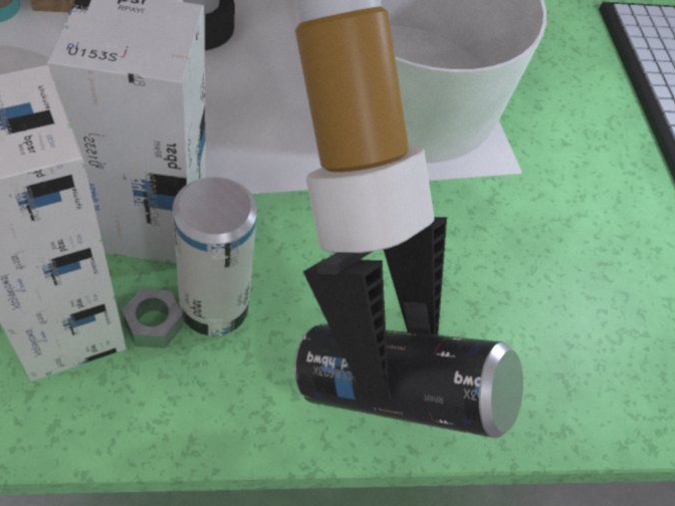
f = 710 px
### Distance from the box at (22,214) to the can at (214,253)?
about 120 millimetres

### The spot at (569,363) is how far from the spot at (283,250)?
about 247 millimetres

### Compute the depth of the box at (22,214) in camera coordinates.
about 355 millimetres

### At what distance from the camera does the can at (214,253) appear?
about 439 millimetres

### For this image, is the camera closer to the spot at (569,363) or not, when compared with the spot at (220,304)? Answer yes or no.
no

